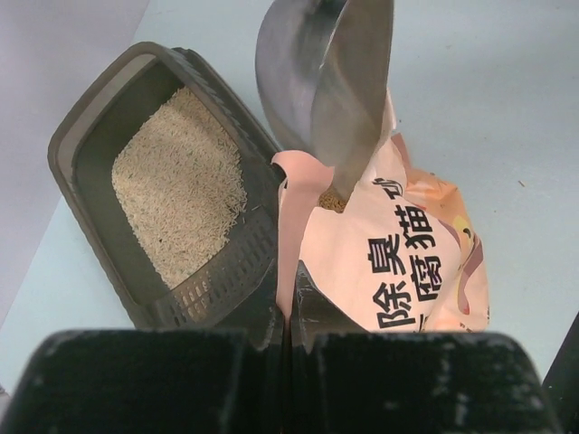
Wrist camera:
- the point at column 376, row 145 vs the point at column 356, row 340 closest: the point at column 356, row 340
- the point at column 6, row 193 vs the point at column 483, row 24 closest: the point at column 483, row 24
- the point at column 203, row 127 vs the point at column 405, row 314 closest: the point at column 405, row 314
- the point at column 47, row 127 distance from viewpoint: 54cm
